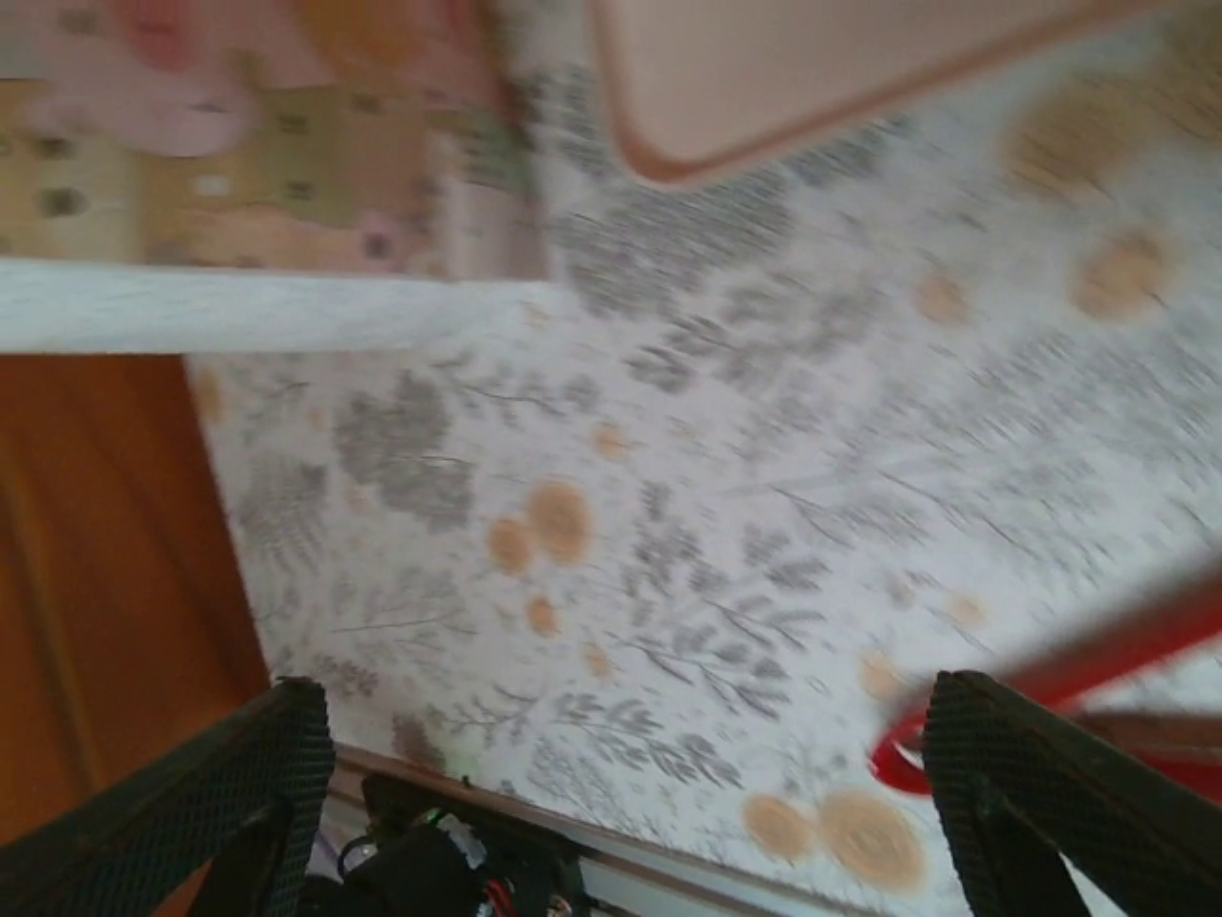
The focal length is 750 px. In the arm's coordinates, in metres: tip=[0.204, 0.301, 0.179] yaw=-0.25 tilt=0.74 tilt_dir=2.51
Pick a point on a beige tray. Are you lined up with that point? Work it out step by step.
Beige tray: at (715, 85)
Spot straight below the gripper: (991, 473)
Error right in the picture ≈ -0.093 m
Error up in the picture ≈ 0.123 m
Picture right, in the arm's axes = (cos(yaw), sin(yaw)) = (cos(-0.25), sin(-0.25)) = (0.969, -0.247)
Picture up, in the arm's axes = (-sin(yaw), cos(yaw)) = (0.247, 0.969)
Move = error right × picture right + error up × picture up = -0.093 × (0.969, -0.247) + 0.123 × (0.247, 0.969) = (-0.060, 0.142) m
Goal = tip + move = (0.204, 0.301) + (-0.060, 0.142) = (0.144, 0.443) m
Length of the move = √((-0.060)² + 0.142²) = 0.154 m
Lined up (within 0.02 m)? 0.154 ≥ 0.02, so no
